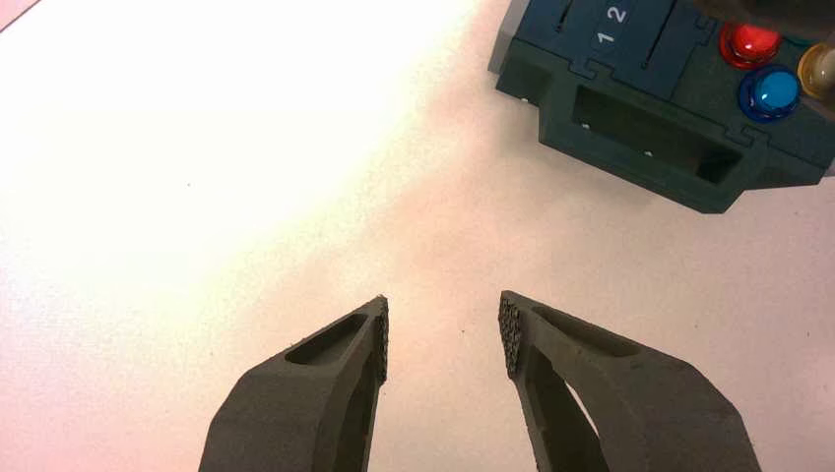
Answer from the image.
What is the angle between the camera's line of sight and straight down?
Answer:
5°
